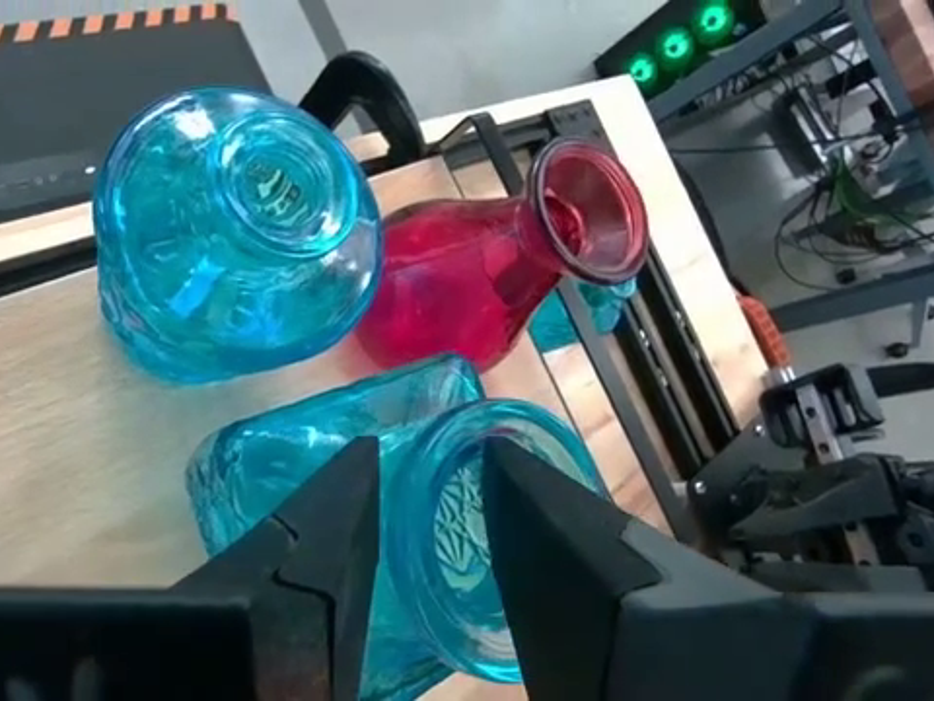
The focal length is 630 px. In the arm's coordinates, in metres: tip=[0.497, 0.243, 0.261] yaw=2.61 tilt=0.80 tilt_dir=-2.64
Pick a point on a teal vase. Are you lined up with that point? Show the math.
Teal vase: pixel (397, 516)
Where the gripper would land if lowered straight down: (440, 465)
Gap right in the image ≈ -0.007 m
Gap up in the image ≈ -0.009 m
Image right, in the arm's axes = (cos(yaw), sin(yaw)) = (cos(2.61), sin(2.61)) = (-0.862, 0.507)
Image up, in the arm's axes = (-sin(yaw), cos(yaw)) = (-0.507, -0.862)
Move = gap right × image right + gap up × image up = -0.007 × (-0.862, 0.507) + (-0.009) × (-0.507, -0.862) = (0.011, 0.004) m
Target = tip + move = (0.497, 0.243) + (0.011, 0.004) = (0.508, 0.247) m
Distance to move = √(0.011² + 0.004²) = 0.012 m
Lined up (within 0.02 m)? 0.012 < 0.02, so yes
